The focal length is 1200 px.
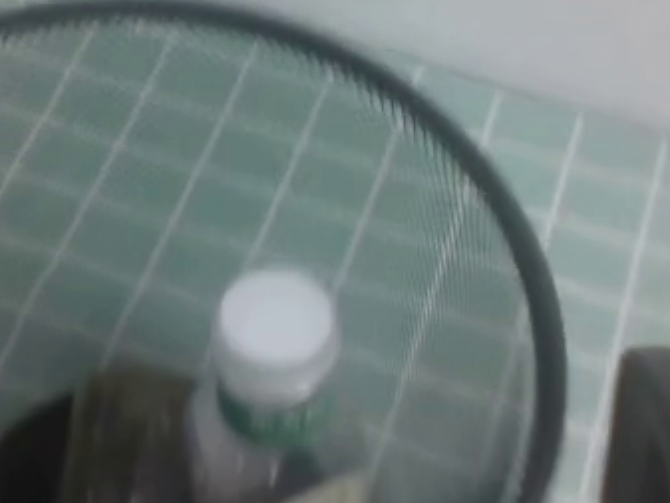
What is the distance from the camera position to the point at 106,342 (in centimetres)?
61.3

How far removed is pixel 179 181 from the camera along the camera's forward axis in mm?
669

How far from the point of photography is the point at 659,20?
2.040 feet

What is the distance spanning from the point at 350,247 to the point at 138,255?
0.115 m

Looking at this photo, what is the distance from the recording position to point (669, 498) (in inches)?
3.82

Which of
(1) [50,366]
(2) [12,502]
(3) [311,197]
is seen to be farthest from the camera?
(3) [311,197]

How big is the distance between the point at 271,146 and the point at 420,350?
14.9 centimetres

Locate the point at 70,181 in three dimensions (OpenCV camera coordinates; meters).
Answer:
(-0.147, -0.039, 0.662)

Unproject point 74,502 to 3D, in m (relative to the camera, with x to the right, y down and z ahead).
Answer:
(-0.111, 0.107, 0.510)

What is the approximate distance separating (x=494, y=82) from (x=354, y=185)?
103mm

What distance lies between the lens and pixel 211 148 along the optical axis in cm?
68.2

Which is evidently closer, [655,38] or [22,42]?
[655,38]

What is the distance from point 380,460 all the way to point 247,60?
25.9 centimetres

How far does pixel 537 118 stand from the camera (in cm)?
71.3

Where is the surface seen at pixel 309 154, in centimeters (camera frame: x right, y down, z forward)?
(-1.5, -5.6, 68.6)

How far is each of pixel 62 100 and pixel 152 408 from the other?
0.773 ft

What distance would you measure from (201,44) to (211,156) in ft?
0.268

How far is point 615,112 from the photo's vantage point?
691 mm

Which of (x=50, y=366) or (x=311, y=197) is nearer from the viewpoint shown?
(x=50, y=366)

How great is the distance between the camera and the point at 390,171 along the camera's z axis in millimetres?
684

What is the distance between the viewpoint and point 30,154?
2.195 feet

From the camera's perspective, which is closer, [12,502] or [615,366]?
[12,502]

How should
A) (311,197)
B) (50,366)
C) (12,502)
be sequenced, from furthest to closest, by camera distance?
(311,197) > (50,366) > (12,502)
